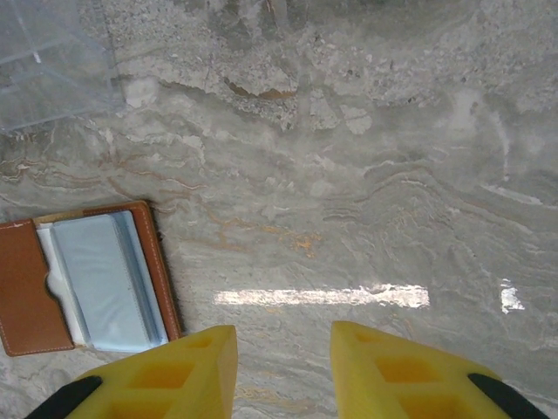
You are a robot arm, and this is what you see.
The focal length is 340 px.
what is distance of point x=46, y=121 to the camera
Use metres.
About 0.224 metres.
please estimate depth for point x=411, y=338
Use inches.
About 7.2 inches.
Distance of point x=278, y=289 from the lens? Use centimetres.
About 20.1 centimetres.
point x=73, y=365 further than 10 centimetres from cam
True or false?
True.
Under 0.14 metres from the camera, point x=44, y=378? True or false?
False.
